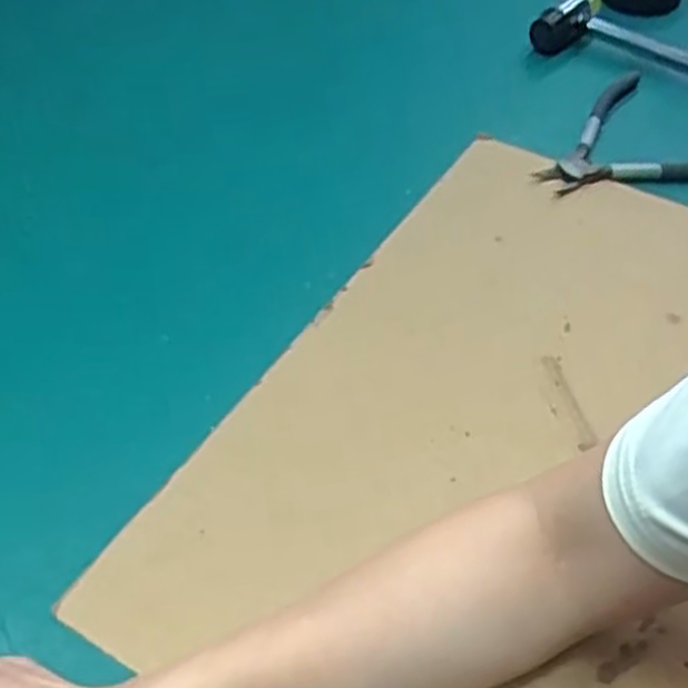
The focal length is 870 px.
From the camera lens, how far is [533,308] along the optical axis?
52.3cm

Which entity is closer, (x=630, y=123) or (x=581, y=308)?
(x=581, y=308)

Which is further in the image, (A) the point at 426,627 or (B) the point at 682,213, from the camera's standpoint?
(B) the point at 682,213

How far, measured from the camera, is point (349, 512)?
44.8 centimetres

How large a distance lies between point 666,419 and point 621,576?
0.07 m

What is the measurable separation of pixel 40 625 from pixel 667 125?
0.52 m

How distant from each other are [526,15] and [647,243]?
1.618ft

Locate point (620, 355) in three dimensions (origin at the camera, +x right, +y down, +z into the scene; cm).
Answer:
(16.0, 0.7, 49.9)

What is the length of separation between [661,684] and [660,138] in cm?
39.1

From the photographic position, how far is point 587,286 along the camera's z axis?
0.53 meters

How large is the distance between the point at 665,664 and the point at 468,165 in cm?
35.0

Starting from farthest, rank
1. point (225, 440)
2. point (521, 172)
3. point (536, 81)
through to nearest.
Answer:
1. point (536, 81)
2. point (521, 172)
3. point (225, 440)

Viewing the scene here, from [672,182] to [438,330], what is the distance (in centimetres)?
20.6

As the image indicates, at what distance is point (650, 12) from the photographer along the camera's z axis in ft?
2.38

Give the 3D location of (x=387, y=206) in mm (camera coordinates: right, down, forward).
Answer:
(56, -171, 1112)

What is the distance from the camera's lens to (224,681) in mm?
338

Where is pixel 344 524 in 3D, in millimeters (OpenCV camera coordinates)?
(0, 95, 445)

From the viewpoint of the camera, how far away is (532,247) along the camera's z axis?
0.56 metres

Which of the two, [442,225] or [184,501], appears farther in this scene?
[442,225]

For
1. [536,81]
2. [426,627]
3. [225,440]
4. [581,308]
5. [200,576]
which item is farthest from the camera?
[536,81]

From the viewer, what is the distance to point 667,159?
602 millimetres

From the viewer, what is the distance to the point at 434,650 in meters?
0.35

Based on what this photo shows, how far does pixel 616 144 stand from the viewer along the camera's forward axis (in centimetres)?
61.6
